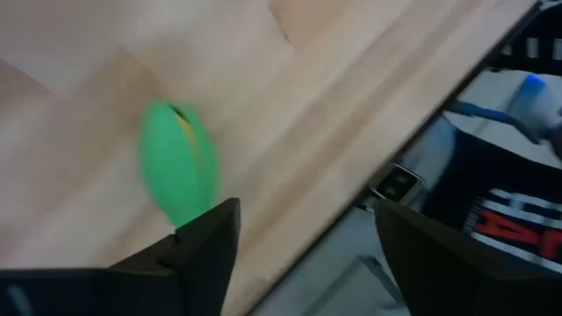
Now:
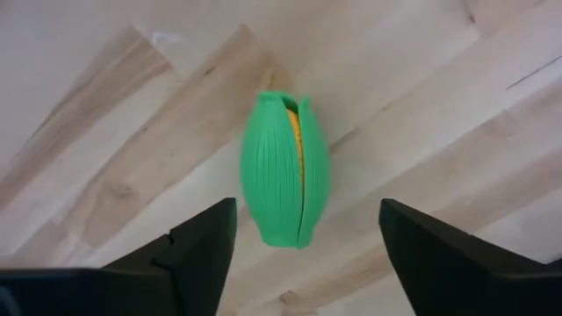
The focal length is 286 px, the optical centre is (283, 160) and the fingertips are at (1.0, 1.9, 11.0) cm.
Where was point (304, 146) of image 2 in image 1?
[198, 144]
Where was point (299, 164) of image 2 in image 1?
[196, 156]
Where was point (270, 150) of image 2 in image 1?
[171, 152]
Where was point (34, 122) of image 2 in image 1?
out of view
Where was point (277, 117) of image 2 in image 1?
[171, 122]
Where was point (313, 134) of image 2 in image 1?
[200, 132]
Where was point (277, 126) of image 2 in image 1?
[173, 131]
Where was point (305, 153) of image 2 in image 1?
[199, 149]
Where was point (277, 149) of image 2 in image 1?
[177, 150]
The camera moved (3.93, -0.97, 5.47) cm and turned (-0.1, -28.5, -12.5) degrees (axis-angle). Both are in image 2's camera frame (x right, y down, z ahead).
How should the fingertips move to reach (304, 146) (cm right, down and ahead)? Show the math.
Same point in image 1: (198, 144)
Lens distortion: small
Without the rotation = (198, 144) rotated by (0.1, 28.5, 12.5) degrees = (348, 142)
Disparity in x = 348 − 304 = 44 px
Pixels from centre = 348 − 283 = 65 px
Depth = (focal length × move right − pixels from centre × move ahead) ÷ disparity = (286 × 3.93 − 65 × 5.47) ÷ 44 = (1123.98 − 355.55) ÷ 44 = 768.43 ÷ 44 = 17.5 cm
Right of the camera = (x − centre x) × depth ÷ focal length = (304 − 283) × 17.5 ÷ 286 = 1.3 cm
Down from the camera = (y − centre y) × depth ÷ focal length = (146 − 160) × 17.5 ÷ 286 = -0.9 cm
Offset = (right, down, depth) − fingertips = (1.3, -0.9, 17.5) − (1.0, 1.9, 11.0) = (0.3, -2.8, 6.5) cm
If I closed now, would that point be between the fingertips? no
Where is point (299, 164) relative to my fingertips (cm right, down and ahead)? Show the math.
Same point in image 1: (196, 156)
Lens distortion: small
Without the rotation = (196, 156) rotated by (0.1, 28.5, 12.5) degrees = (343, 153)
Disparity in x = 343 − 299 = 44 px
Pixels from centre = 343 − 283 = 60 px
Depth = (focal length × move right − pixels from centre × move ahead) ÷ disparity = (286 × 3.93 − 60 × 5.47) ÷ 44 = (1123.98 − 328.2) ÷ 44 = 795.78 ÷ 44 = 18.1 cm
Right of the camera = (x − centre x) × depth ÷ focal length = (299 − 283) × 18.1 ÷ 286 = 1.0 cm
Down from the camera = (y − centre y) × depth ÷ focal length = (164 − 160) × 18.1 ÷ 286 = 0.3 cm
Offset = (right, down, depth) − fingertips = (1.0, 0.3, 18.1) − (1.0, 1.9, 11.0) = (0.0, -1.6, 7.1) cm
If I closed now, would that point be between the fingertips? no
